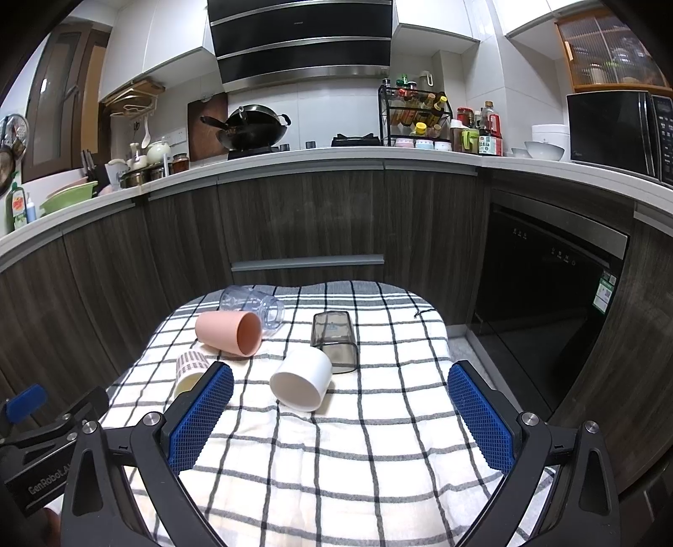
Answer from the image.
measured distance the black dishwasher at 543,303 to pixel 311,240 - 78 cm
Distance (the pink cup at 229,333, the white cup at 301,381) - 16 cm
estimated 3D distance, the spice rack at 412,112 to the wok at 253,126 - 75 cm
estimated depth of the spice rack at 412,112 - 102 cm
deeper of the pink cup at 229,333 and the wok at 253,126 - The wok
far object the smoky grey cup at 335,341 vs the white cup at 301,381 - The smoky grey cup
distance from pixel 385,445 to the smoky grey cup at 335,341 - 21 cm
